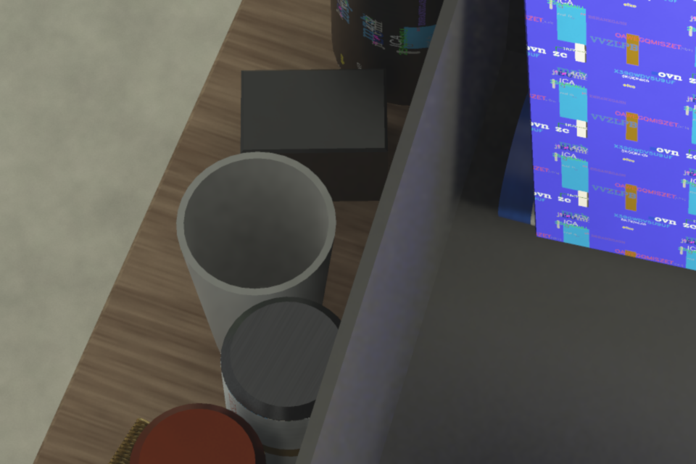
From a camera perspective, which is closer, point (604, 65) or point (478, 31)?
point (604, 65)

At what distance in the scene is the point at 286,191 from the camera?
3.798 ft

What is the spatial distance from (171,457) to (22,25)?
120.3 centimetres

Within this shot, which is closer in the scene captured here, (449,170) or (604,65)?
(604,65)

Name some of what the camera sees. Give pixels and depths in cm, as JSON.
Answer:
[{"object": "can", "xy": [278, 370], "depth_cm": 107.1}, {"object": "cup", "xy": [255, 235], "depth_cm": 119.2}]

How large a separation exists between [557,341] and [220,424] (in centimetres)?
21.4

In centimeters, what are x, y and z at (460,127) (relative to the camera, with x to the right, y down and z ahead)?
(4.8, -4.5, 117.3)

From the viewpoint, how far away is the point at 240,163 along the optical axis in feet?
3.746

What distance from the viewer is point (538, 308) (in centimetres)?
122.5

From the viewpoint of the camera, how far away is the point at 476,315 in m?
1.224

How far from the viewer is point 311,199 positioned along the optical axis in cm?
114.7

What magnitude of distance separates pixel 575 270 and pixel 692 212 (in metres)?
0.126

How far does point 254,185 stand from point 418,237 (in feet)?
0.267

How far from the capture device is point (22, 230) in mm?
2135

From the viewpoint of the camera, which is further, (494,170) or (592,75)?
(494,170)

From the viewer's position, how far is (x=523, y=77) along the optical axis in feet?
4.190

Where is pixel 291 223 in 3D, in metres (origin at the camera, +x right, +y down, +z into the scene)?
(-0.024, -0.004, 1.178)

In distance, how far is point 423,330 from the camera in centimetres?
122.1
